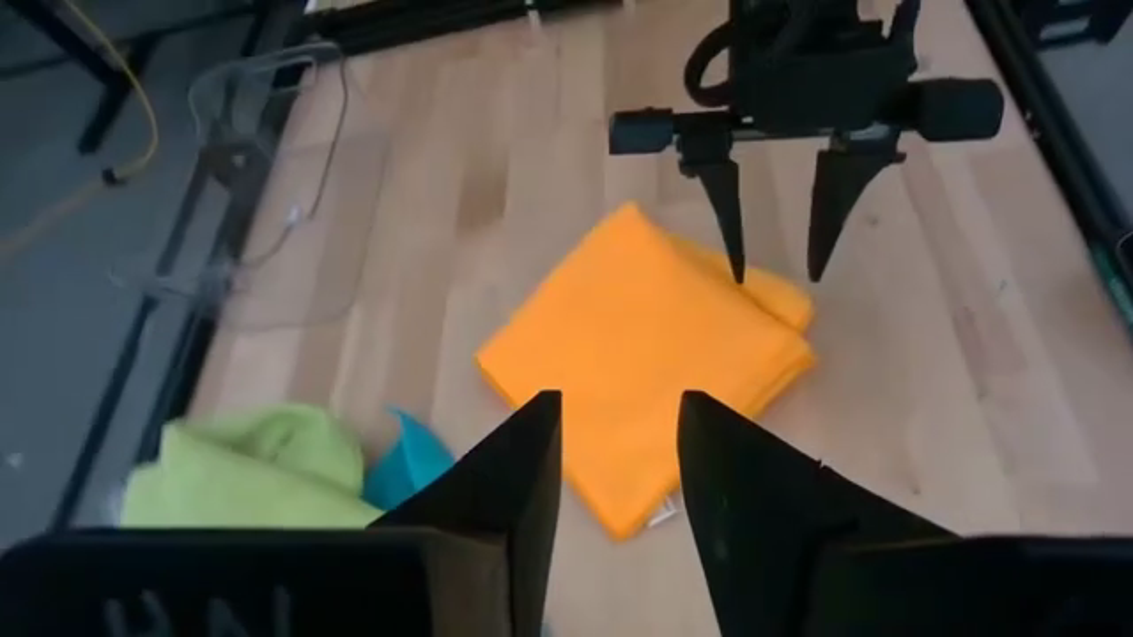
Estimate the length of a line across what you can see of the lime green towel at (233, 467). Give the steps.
Physical size ~ 14.6 cm
Endpoints: (140, 467), (363, 467)
Size in pixels = 363 - 140 = 223 px
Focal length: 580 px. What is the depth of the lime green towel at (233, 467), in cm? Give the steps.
Distance from the camera = focal length * physical size / size in pixels = 580 * 14.6 / 223 = 38.0 cm
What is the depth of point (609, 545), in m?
0.37
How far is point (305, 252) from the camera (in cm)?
56.1
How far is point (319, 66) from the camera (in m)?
0.71
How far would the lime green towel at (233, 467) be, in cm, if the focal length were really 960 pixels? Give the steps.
Distance from the camera = focal length * physical size / size in pixels = 960 * 14.6 / 223 = 62.9 cm
